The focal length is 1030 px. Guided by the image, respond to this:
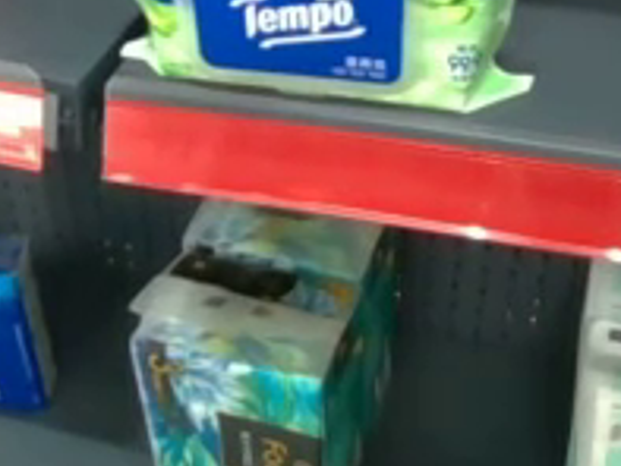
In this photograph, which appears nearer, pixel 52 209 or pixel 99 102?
pixel 99 102

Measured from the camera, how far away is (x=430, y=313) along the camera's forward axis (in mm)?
918

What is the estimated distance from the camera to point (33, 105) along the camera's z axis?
19.52 inches

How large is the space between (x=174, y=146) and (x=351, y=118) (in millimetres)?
84

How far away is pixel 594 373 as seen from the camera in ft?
2.50

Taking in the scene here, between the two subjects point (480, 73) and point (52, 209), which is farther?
point (52, 209)

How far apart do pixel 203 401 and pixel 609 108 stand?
32.3 cm

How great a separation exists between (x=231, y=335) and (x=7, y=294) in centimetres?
20.1

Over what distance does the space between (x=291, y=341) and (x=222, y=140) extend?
191 mm

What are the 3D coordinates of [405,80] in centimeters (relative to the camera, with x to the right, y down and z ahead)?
(4.3, -6.8, 47.7)

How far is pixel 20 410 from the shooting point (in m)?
0.83

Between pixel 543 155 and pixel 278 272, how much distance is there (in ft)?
0.88

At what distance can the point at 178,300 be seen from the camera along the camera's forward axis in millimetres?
660

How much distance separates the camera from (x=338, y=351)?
655mm

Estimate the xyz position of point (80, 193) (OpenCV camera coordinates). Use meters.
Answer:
(-0.201, -0.033, 0.925)

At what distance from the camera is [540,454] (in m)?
0.82

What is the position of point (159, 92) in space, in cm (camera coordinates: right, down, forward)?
(-7.0, -6.4, 49.3)

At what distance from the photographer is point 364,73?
0.47 meters

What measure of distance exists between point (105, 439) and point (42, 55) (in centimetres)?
39.2

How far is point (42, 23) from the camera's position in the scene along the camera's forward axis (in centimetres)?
53.5
